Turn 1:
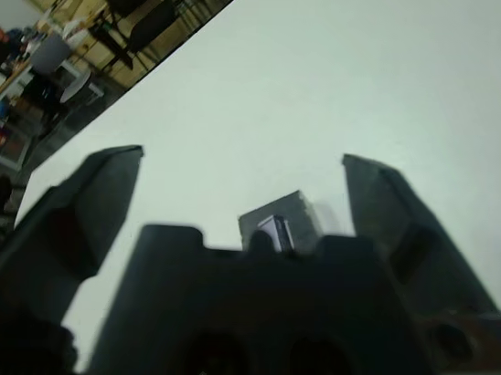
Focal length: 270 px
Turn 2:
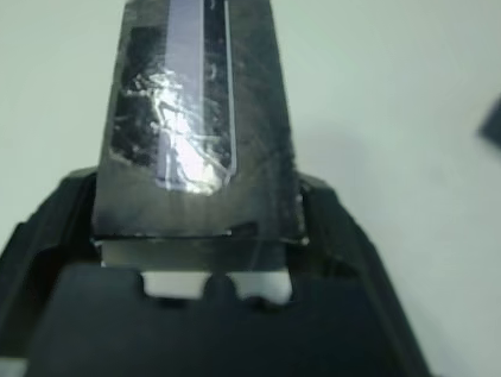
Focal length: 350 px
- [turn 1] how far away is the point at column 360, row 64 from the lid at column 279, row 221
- Looks like 7.0 inches.
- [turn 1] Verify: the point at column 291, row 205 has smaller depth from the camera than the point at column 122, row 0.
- yep
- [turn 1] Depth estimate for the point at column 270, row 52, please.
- 13.6 inches or so.
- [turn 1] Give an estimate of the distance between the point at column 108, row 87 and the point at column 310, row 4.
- 96.3 inches
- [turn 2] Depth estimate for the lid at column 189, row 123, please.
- Roughly 3.8 inches.
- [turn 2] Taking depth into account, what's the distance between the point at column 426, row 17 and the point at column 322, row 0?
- That's roughly 2.9 inches.
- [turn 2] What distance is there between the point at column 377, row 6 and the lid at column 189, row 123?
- That's roughly 9.5 inches.
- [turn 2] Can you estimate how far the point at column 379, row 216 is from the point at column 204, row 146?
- I get 4.0 inches.
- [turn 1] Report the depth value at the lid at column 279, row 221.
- Somewhere near 7.3 inches.
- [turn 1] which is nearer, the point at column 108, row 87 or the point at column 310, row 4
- That would be the point at column 310, row 4.
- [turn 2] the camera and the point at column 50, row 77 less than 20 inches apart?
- yep
